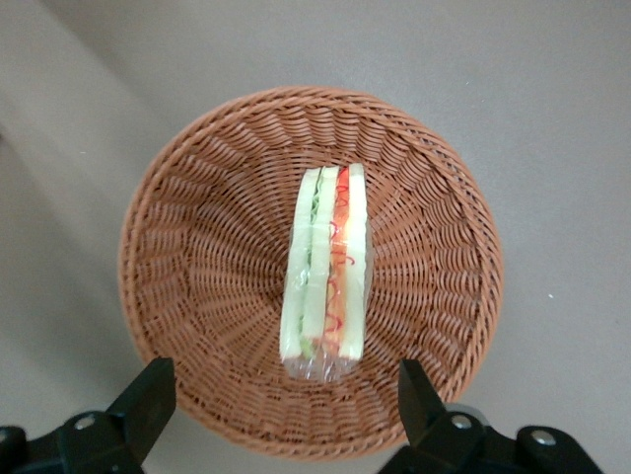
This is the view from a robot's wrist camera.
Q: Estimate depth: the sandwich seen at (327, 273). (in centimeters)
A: 23.8 centimeters
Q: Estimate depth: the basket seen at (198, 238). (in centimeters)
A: 33.4 centimeters
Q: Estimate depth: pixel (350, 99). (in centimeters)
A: 26.4 centimeters
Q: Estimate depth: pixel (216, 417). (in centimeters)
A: 31.9 centimeters
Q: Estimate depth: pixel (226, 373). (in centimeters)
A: 34.2 centimeters
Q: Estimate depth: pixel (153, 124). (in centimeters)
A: 33.2 centimeters
